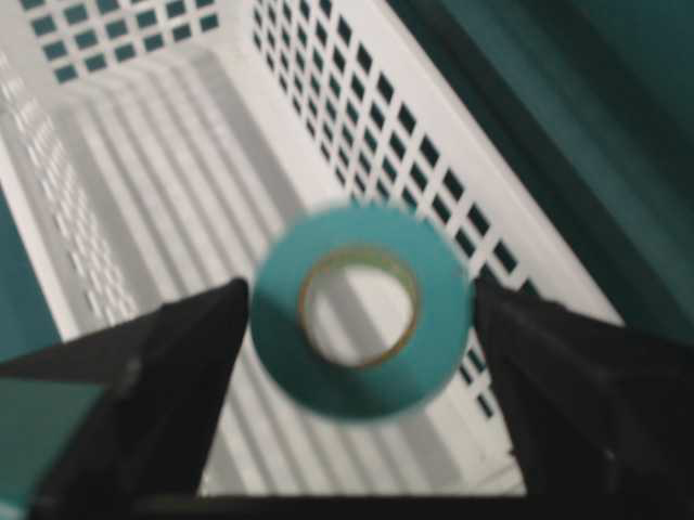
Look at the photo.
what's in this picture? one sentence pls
A gripper with dark fingers is holding a teal ring, possibly a roll of tape, over a white basket with a grid of holes in its sides.
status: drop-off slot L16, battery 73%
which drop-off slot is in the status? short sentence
The drop-off slot is L16.
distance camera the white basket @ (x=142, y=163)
In camera coordinates, the white basket @ (x=142, y=163) has a depth of 14 inches.
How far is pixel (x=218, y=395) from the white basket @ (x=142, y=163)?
Pixel (x=218, y=395) and the white basket @ (x=142, y=163) sit about 10 inches from each other.
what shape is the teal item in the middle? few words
Round ring, hollow center
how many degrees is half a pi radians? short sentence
Half a pi radians is 90 degrees.
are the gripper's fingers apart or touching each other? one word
Apart
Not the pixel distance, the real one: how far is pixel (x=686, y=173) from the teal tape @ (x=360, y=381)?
The direct distance between pixel (x=686, y=173) and the teal tape @ (x=360, y=381) works out to 9 inches.
